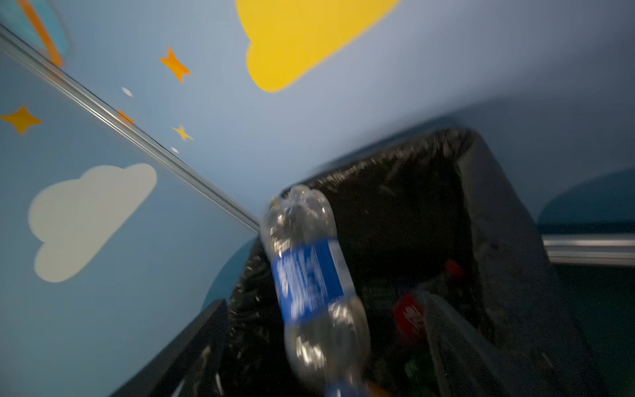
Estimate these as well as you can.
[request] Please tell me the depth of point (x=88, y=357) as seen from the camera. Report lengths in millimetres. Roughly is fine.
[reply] About 518mm from the camera.
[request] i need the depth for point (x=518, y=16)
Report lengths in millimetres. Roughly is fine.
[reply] Its depth is about 204mm.
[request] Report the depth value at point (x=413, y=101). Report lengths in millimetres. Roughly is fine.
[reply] About 295mm from the camera.
